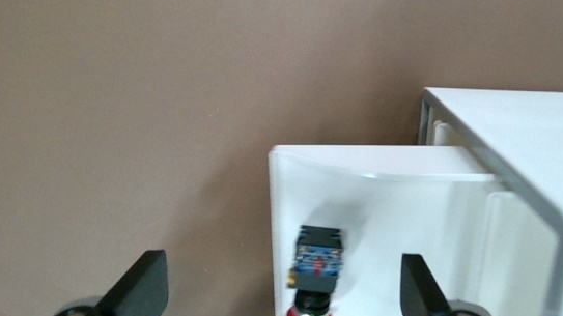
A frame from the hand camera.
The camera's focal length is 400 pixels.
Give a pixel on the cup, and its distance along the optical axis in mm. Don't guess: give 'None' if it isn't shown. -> None
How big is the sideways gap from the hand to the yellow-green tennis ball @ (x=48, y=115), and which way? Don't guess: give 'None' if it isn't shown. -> None
